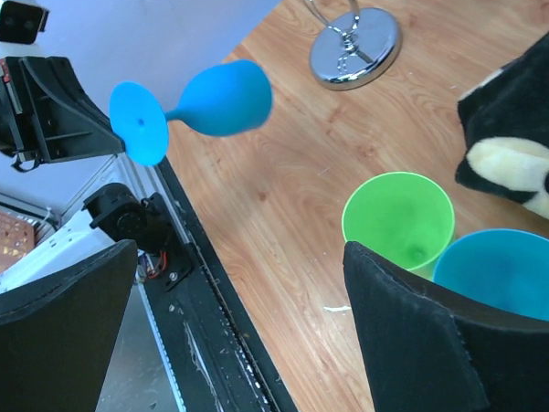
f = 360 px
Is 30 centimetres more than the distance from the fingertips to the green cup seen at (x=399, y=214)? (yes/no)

yes

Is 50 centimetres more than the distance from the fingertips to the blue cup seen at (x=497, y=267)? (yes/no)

yes

